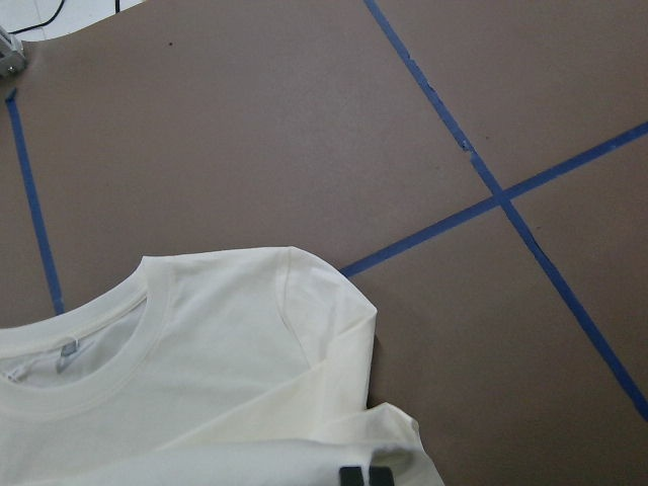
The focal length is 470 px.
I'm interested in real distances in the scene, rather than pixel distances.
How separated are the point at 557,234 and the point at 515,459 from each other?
0.594ft

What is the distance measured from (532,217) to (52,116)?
19.37 inches

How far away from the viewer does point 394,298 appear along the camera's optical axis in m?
0.390

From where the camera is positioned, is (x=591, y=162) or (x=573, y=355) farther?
(x=591, y=162)

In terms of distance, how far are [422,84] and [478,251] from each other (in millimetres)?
179

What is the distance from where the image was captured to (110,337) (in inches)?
15.89

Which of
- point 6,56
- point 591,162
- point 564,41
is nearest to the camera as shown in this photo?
point 591,162

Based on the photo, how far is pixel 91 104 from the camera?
49.9 cm

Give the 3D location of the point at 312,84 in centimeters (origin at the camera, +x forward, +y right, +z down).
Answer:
(47.6, -1.3, -16.0)

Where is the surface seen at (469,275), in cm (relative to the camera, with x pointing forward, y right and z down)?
(38.8, 11.9, 2.9)

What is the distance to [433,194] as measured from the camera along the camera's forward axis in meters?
0.418

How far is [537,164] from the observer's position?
16.37 inches

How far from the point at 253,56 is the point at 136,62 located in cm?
13.2

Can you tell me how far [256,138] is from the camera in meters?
0.460

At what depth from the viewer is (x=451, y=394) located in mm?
357

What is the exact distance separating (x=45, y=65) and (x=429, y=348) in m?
0.514

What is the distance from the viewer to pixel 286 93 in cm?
47.6

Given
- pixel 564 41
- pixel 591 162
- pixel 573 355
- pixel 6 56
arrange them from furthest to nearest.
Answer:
1. pixel 6 56
2. pixel 564 41
3. pixel 591 162
4. pixel 573 355

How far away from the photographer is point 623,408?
340 millimetres

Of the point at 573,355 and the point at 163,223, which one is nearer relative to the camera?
the point at 573,355

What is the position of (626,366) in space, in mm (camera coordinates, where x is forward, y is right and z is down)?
(349, 225, 93)

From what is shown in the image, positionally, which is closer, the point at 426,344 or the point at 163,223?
the point at 426,344

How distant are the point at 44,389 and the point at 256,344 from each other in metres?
0.185
